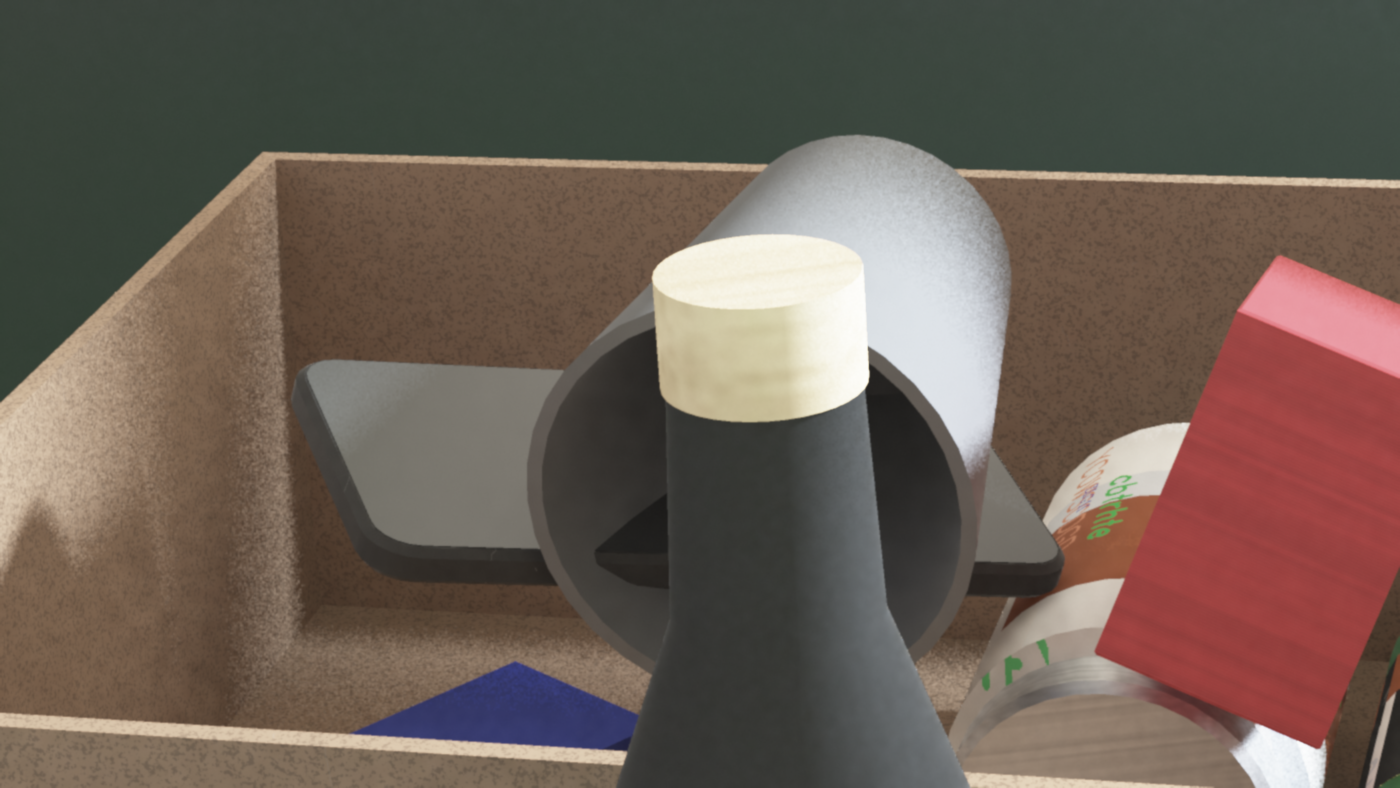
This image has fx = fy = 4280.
Looking at the spot at pixel column 229, row 683 and the block at column 1275, row 512, what sits nearer the lens is the block at column 1275, row 512.
In camera coordinates, the spot at pixel column 183, row 504 has a depth of 38.2 inches.
From the camera's viewpoint, the farther of the spot at pixel column 278, row 769 and the spot at pixel column 173, row 190 is the spot at pixel column 173, row 190.
The camera's distance to the spot at pixel column 363, row 664 comes out to 40.5 inches.
The range from the camera to the spot at pixel column 368, row 443 is 33.4 inches.
From the viewpoint of this photo, the spot at pixel column 616, row 221 is 39.5 inches away.
As the crow flies, the block at column 1275, row 512 to the spot at pixel column 183, row 504 is 11.9 inches.
